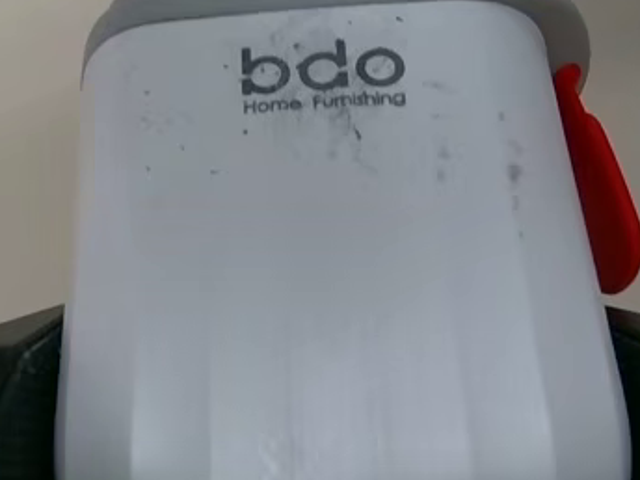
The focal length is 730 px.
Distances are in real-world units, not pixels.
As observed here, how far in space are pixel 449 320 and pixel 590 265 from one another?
0.02 m

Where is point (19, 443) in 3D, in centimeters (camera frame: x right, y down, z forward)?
(-3.0, 2.0, 7.1)

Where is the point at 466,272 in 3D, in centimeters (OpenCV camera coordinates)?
(1.5, 0.3, 7.6)

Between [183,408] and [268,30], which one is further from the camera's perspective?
[268,30]

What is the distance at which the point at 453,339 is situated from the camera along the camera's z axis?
73 mm

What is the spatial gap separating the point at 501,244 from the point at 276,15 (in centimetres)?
4.0

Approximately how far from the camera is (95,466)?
0.07m

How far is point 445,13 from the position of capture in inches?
3.61

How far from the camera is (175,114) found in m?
0.09

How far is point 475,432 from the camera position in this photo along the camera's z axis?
6.8 cm

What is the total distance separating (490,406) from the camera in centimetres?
6.9

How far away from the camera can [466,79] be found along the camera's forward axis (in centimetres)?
8.7

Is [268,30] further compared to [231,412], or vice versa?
[268,30]

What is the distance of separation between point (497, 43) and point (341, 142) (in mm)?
24

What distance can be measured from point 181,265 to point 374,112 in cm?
2.8

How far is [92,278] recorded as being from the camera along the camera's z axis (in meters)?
0.08

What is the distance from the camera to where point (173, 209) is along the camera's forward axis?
0.08 m

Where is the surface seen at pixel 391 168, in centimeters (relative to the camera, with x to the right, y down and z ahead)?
(0.8, -0.8, 8.1)

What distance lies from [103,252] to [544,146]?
0.05 metres
